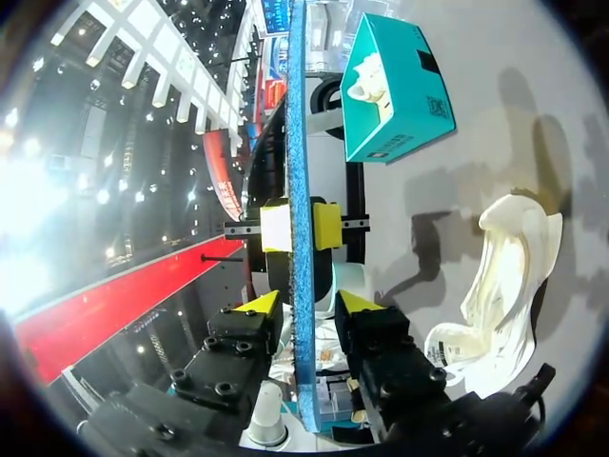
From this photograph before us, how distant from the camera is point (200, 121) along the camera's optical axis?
5801 millimetres

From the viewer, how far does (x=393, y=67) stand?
260 mm

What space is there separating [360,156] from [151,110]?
6481 mm

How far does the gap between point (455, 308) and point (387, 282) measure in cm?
36.9

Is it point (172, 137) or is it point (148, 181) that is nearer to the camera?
point (148, 181)

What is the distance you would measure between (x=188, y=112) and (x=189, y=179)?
233.5 cm

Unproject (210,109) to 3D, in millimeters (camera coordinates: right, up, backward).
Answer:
(-3617, 4065, -6032)

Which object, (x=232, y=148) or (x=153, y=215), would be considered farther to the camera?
(x=232, y=148)

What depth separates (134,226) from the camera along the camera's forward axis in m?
3.88

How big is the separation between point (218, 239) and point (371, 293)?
22.606 ft

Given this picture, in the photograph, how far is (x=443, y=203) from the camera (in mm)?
347

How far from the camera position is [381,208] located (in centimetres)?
72.2

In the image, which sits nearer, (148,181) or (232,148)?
(148,181)

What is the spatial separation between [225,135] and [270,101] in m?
1.98

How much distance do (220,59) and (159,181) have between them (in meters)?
5.14

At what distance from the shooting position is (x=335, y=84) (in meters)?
2.41

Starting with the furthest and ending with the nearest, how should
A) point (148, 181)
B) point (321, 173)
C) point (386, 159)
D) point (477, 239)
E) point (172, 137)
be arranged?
point (172, 137) → point (148, 181) → point (321, 173) → point (386, 159) → point (477, 239)

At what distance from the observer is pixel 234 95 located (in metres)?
6.19

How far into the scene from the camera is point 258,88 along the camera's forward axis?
6195 millimetres

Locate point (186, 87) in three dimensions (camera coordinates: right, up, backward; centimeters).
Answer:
(-408.5, 443.0, -478.2)

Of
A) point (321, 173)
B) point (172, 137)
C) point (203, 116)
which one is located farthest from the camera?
point (203, 116)

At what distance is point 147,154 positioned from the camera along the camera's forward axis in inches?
160.97

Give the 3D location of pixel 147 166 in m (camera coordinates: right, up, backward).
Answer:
(-4.487, 1.480, -4.182)
